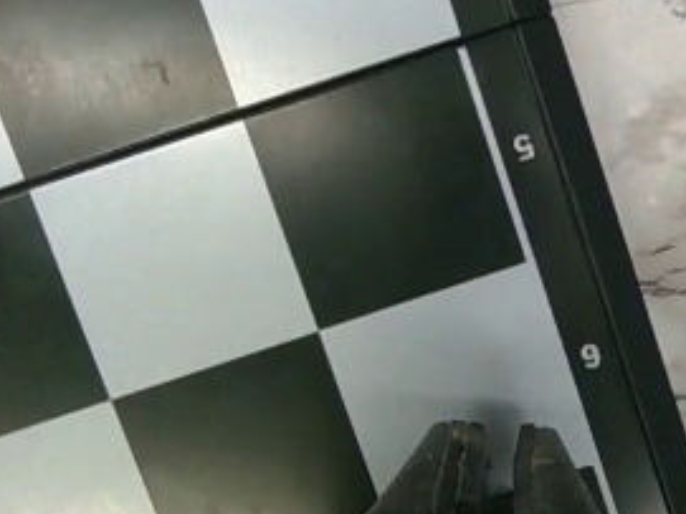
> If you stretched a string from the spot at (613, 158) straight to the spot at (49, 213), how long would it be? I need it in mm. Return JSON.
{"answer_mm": 84}
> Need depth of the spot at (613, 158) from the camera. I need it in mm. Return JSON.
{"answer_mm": 170}
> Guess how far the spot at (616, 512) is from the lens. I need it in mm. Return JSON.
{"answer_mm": 158}
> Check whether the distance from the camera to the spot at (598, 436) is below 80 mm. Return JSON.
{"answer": false}
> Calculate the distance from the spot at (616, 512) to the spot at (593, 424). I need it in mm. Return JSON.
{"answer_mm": 14}
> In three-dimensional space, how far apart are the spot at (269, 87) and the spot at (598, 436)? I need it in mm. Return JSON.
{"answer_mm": 69}
